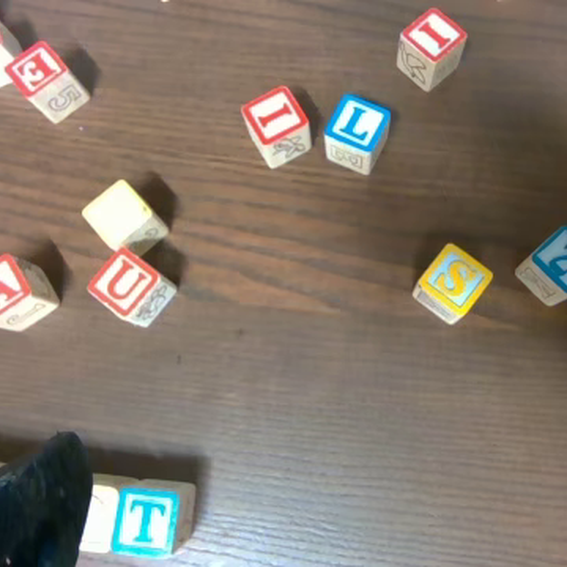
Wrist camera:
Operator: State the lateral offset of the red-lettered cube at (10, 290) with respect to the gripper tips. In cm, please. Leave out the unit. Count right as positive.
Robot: -17.7
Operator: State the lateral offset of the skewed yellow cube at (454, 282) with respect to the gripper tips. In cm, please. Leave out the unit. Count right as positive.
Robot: +6.2
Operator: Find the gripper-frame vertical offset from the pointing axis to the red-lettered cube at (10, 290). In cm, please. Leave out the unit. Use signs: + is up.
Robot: -4.8
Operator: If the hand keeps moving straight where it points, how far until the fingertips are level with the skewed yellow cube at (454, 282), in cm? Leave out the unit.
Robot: 17.3
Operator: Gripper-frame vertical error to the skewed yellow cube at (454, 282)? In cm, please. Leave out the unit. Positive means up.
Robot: -4.1
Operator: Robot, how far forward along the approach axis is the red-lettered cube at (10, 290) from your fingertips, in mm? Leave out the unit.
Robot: 175
